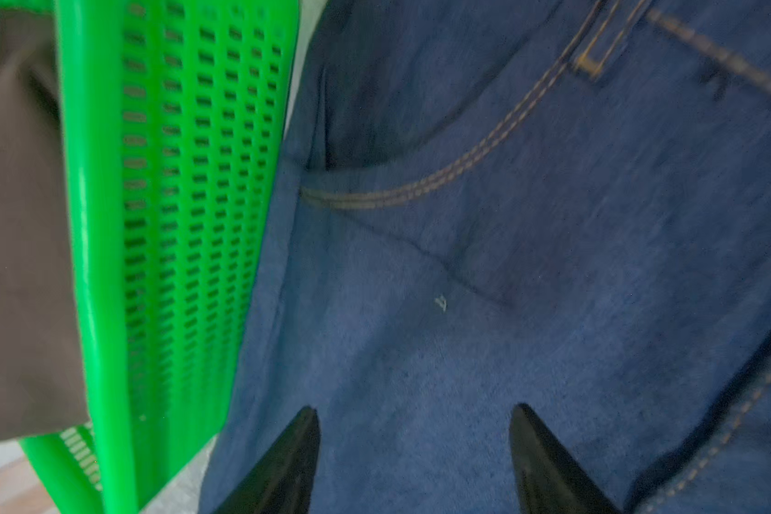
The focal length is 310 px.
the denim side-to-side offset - right by 6.0 cm
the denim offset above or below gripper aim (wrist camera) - up by 3.9 cm
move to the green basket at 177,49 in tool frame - left by 7.6 cm, up by 9.6 cm, forward by 5.8 cm
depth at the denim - 11.6 cm
